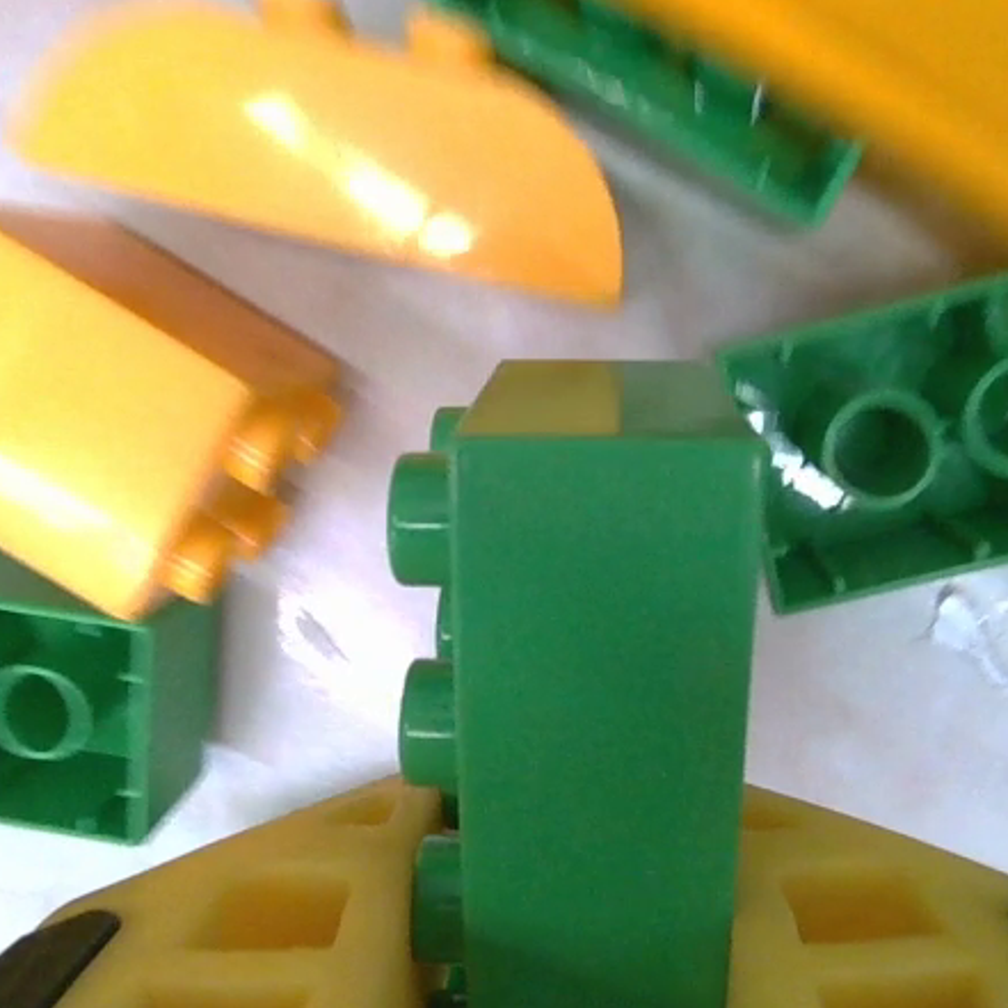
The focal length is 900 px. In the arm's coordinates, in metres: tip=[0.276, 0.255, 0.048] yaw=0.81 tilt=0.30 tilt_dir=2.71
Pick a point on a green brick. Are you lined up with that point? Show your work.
Green brick: pixel (597, 652)
Spot straight below the gripper: (581, 677)
Gap right in the image ≈ 0.006 m
Gap up in the image ≈ 0.032 m
Image right, in the arm's axes = (cos(yaw), sin(yaw)) = (cos(0.81), sin(0.81)) = (0.689, 0.724)
Image up, in the arm's axes = (-sin(yaw), cos(yaw)) = (-0.724, 0.689)
Move = gap right × image right + gap up × image up = 0.006 × (0.689, 0.724) + 0.032 × (-0.724, 0.689) = (-0.019, 0.026) m
New position = tip + move = (0.276, 0.255) + (-0.019, 0.026) = (0.257, 0.281) m
Distance to move = √((-0.019)² + 0.026²) = 0.032 m
Lined up (within 0.02 m)? 0.032 ≥ 0.02, so no
